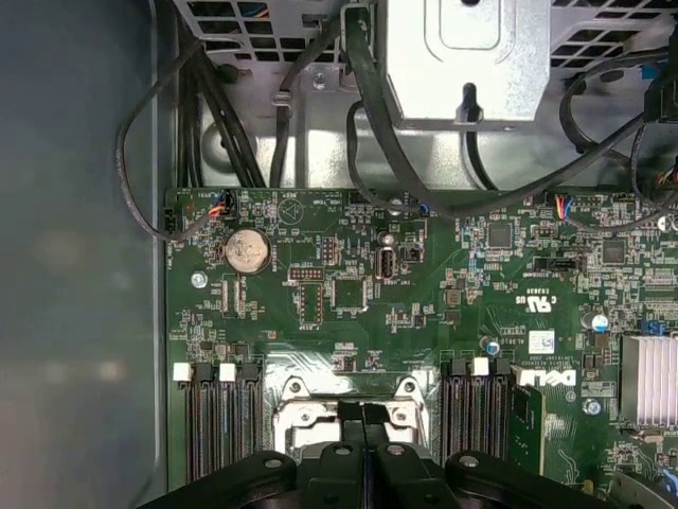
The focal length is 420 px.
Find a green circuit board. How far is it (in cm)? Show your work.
Position in the image: (366, 296)
Edge pixels: (168, 336), (620, 345)
Size in the image = √((620 - 168)² + (345 - 336)²) = 452 px
True size ≈ 22.8 cm
Distance = focal length × true size / size in the image = 420 × 22.8 / 452 = 21.2 cm
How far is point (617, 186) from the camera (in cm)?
22.3
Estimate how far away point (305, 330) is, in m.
0.207
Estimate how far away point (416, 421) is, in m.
0.207
